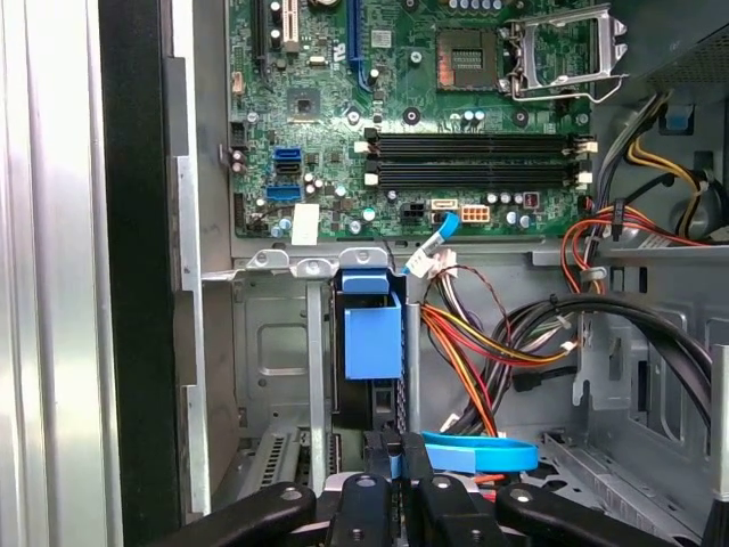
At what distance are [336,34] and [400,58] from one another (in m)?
0.045

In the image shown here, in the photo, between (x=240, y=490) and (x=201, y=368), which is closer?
(x=201, y=368)

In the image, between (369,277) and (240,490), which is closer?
(369,277)

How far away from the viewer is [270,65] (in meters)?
0.295

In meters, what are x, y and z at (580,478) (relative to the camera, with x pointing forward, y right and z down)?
(0.272, 0.131, 0.121)

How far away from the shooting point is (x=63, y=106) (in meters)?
0.306

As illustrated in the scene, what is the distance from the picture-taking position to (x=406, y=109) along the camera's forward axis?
0.302 m

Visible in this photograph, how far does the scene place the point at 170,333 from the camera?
146 mm

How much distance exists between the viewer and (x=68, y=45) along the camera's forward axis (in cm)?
30.3

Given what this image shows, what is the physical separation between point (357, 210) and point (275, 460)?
166mm

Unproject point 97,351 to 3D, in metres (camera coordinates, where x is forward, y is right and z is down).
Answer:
(0.315, -0.188, 0.051)

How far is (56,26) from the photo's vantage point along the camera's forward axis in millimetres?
302

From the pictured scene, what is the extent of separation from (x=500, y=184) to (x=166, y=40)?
0.727 feet

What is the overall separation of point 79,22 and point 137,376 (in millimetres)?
286

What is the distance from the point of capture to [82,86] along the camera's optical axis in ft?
1.003

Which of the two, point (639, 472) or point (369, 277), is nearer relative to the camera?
point (369, 277)

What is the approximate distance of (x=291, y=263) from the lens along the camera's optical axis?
0.163 m

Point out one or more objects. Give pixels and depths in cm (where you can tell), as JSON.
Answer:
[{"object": "disk", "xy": [367, 393], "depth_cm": 17.0}, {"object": "flat light-blue cable", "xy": [478, 452]}]
